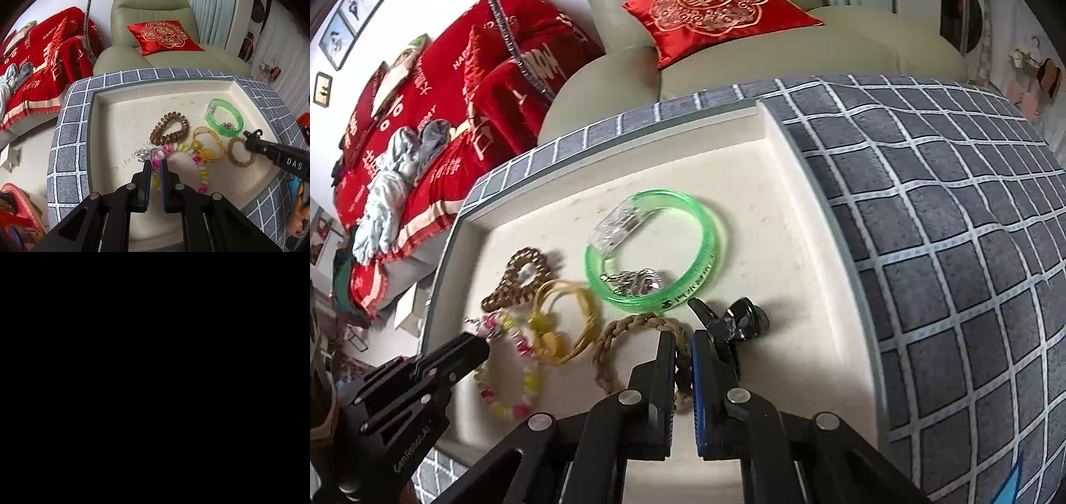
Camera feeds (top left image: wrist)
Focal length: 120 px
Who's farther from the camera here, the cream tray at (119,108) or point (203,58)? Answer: point (203,58)
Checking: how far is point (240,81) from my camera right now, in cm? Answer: roughly 28.1 centimeters
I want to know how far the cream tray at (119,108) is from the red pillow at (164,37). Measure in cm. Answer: roughly 66.2 centimeters
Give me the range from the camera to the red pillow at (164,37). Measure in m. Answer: roughly 0.553 meters
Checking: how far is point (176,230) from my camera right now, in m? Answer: roughly 0.097 meters
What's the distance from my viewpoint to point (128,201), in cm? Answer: roughly 6.4 centimeters
